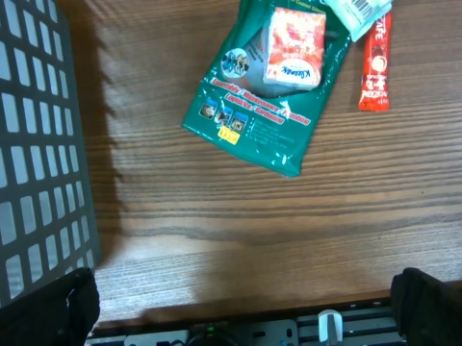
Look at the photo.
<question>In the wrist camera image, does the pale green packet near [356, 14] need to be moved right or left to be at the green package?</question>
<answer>Left</answer>
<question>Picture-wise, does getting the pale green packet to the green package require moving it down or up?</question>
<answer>Down</answer>
